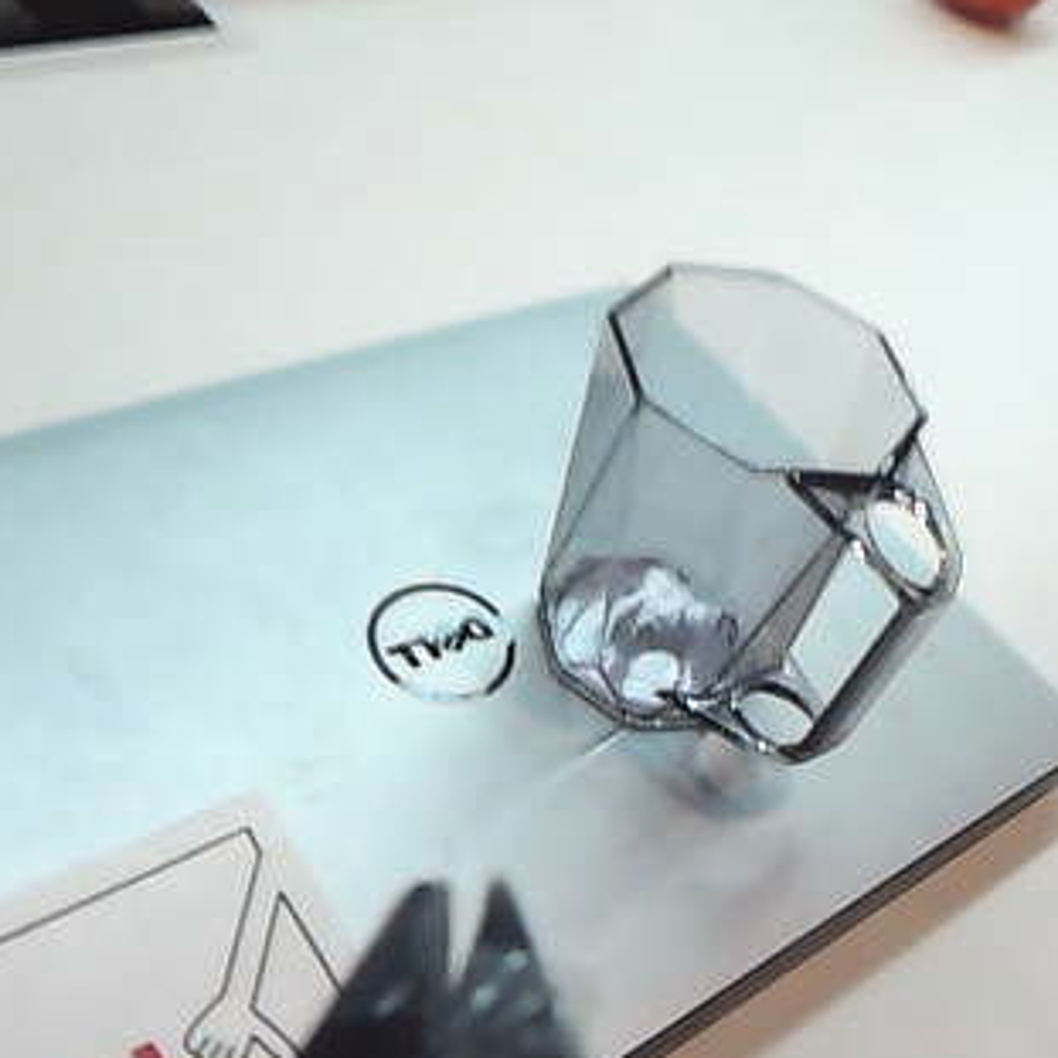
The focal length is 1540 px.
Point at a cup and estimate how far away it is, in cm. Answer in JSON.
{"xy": [770, 389], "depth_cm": 40.1}
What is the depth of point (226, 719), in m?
0.374
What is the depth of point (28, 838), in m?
0.337
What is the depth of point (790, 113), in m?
0.764
